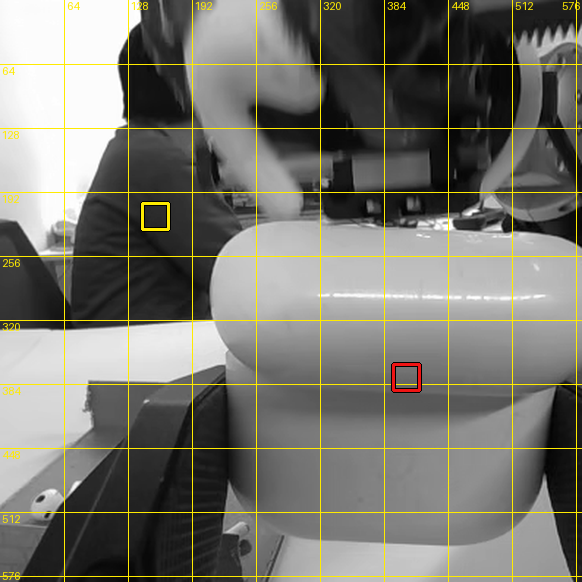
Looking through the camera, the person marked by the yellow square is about 925 mm away.
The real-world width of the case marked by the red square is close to 49 mm.
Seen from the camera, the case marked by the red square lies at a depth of 76 mm.
